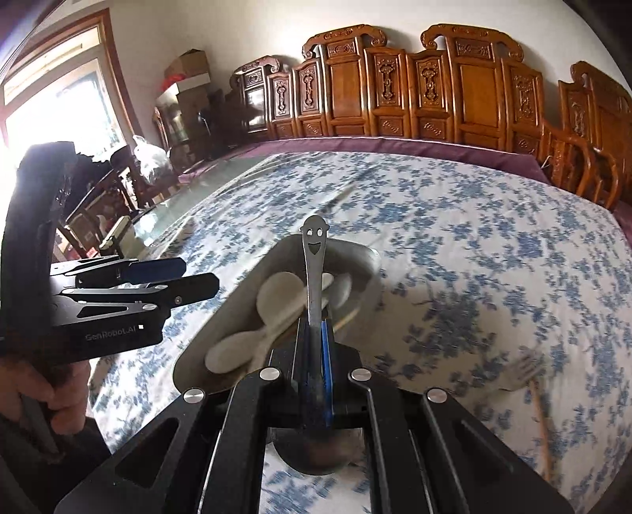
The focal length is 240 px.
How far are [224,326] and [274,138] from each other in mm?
1574

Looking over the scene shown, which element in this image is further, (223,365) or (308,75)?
(308,75)

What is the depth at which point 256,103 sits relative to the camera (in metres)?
1.42

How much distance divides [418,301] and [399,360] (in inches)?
2.82

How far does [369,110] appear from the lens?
105.7 cm

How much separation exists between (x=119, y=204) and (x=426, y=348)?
1443mm

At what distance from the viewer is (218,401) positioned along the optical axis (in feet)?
0.23

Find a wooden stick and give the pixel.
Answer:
[543, 427]

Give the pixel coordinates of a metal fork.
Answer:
(525, 370)

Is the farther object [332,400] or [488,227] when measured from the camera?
[488,227]

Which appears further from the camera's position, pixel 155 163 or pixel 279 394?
pixel 155 163

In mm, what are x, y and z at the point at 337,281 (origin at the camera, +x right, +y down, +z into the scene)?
(25, 16, 267)

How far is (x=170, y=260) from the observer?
183 mm

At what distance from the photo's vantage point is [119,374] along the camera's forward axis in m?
0.23

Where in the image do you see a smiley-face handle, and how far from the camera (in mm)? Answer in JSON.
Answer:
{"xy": [313, 257], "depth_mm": 138}

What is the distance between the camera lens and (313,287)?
0.13 m

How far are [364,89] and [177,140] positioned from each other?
4.665 ft

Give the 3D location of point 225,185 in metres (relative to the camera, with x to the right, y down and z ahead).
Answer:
(-0.256, -0.235, 0.641)

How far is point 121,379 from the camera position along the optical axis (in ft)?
0.75

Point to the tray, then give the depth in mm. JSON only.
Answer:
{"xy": [367, 257], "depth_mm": 237}

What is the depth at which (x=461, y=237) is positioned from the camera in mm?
294
